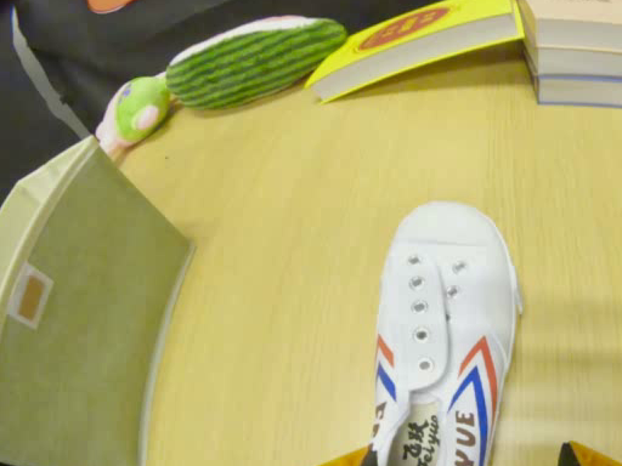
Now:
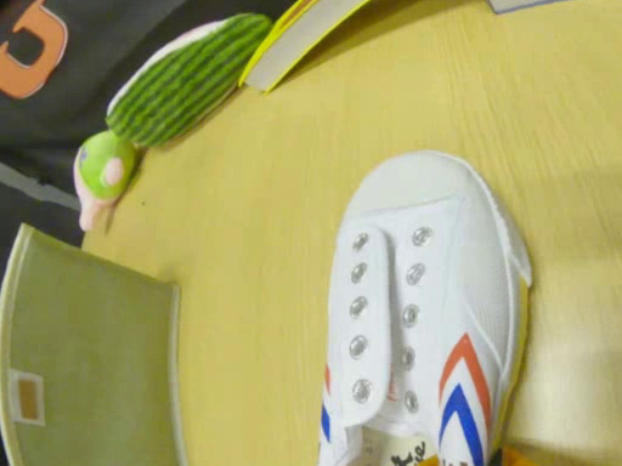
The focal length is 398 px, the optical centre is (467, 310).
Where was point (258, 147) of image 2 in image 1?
[307, 149]
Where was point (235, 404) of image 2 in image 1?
[228, 361]
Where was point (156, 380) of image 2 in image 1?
[149, 323]
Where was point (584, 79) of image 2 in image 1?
[589, 180]
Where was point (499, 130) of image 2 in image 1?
[516, 203]
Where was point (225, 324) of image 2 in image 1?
[238, 291]
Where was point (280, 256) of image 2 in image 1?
[310, 249]
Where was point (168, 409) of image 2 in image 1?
[150, 352]
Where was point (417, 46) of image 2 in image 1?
[469, 111]
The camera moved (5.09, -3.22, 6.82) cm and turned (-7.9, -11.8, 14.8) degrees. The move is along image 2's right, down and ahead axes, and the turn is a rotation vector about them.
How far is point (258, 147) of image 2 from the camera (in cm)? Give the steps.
Match in image 1: (307, 149)
Lens distortion: too large to triangulate
Depth by eye ≈ 31.5 cm
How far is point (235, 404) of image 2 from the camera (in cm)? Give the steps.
Match in image 1: (228, 361)
Lens distortion: too large to triangulate
Depth by eye ≈ 24.9 cm
